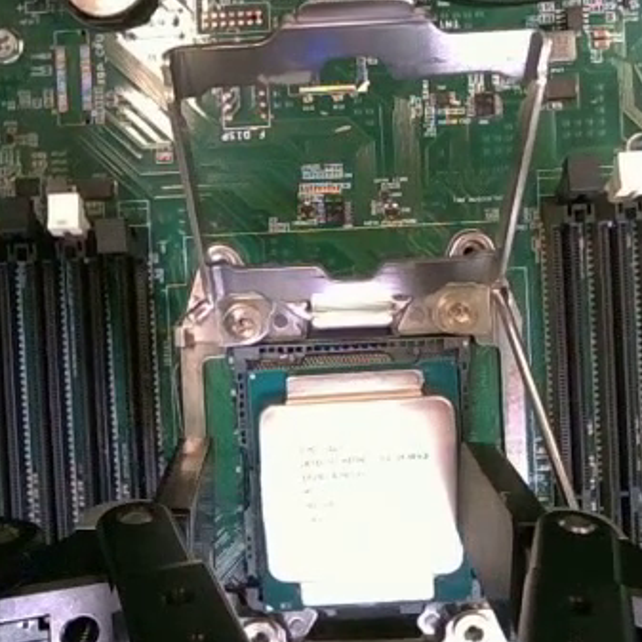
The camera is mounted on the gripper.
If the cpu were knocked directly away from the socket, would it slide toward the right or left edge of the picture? right
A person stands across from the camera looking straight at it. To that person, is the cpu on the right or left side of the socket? left
